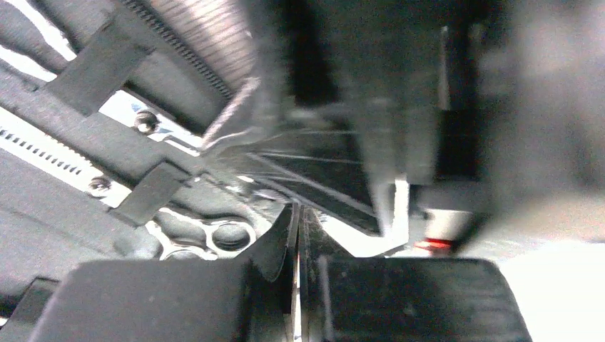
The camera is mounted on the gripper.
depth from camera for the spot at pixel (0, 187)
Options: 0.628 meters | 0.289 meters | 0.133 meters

0.133 meters

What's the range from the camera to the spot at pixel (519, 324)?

0.030 meters

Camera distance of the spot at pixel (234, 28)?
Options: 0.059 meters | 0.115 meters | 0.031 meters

0.115 meters

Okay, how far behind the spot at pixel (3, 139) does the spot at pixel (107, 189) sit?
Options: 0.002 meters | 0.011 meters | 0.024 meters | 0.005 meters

0.024 meters

